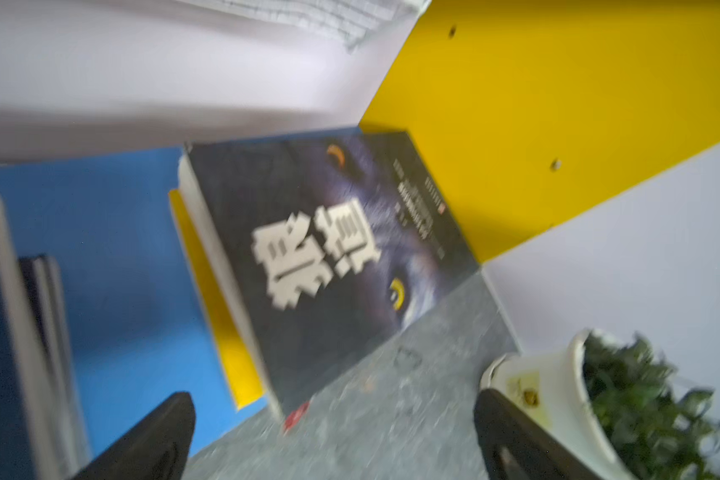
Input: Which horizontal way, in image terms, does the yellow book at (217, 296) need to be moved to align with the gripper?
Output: Right
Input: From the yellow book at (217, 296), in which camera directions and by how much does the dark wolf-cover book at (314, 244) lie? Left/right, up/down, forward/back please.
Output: 6.4 cm right / 3.2 cm up / 0.2 cm back
